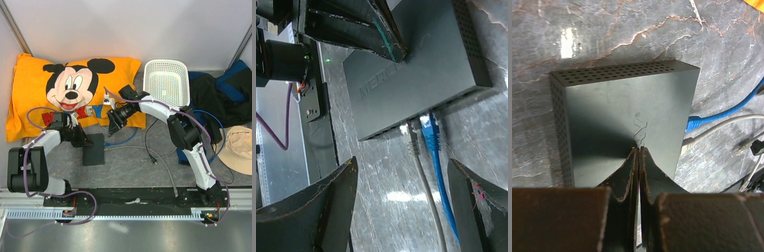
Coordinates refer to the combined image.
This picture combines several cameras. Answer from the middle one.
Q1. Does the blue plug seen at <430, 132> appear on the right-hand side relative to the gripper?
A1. yes

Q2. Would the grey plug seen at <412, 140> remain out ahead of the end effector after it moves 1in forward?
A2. yes

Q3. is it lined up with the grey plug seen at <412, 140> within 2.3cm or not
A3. no

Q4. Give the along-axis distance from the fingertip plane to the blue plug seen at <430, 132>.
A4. 5.2cm

